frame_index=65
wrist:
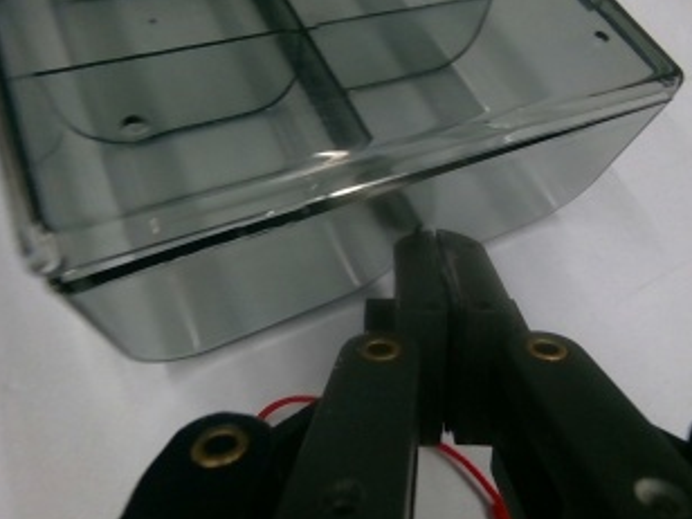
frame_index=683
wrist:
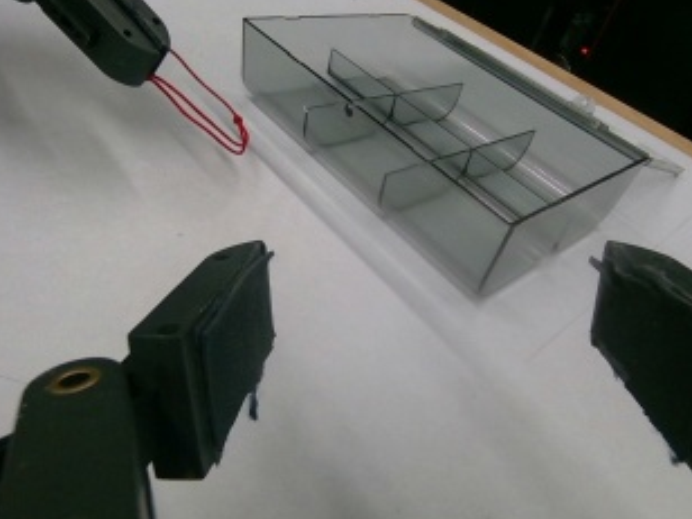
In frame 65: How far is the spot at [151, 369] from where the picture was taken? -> 10.7 cm
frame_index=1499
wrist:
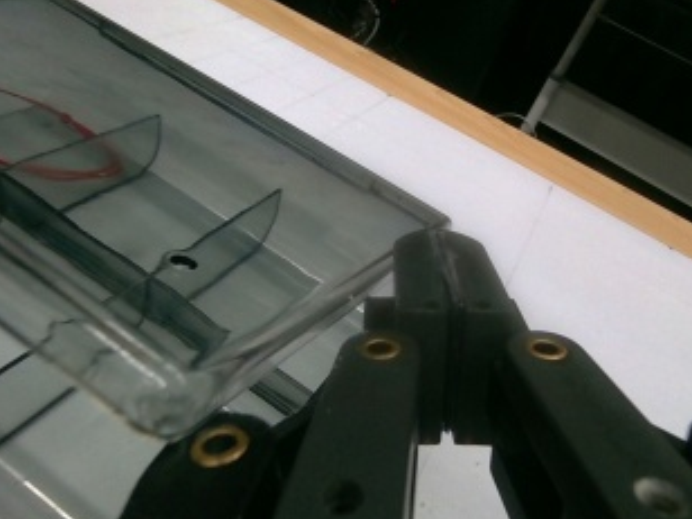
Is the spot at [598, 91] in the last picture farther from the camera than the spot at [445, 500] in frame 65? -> yes
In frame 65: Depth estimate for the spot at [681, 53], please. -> 18.3 cm
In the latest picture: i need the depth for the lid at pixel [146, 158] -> 20.0 cm
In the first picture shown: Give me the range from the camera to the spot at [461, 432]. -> 7.6 cm
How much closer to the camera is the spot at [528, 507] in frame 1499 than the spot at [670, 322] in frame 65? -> 6.0 cm
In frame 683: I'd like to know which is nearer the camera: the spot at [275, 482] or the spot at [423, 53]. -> the spot at [275, 482]
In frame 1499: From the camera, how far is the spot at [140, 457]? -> 13.0 cm
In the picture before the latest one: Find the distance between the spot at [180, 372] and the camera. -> 6.7 cm
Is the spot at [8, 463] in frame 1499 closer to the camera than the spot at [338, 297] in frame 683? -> yes
